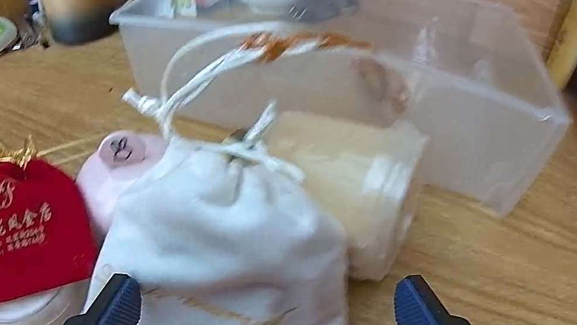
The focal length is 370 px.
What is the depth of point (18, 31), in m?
0.330
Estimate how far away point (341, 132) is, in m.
0.147
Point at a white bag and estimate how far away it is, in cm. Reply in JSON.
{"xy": [236, 283], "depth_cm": 10.5}
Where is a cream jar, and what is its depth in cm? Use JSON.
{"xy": [366, 183], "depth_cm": 12.6}
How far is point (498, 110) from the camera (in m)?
0.143
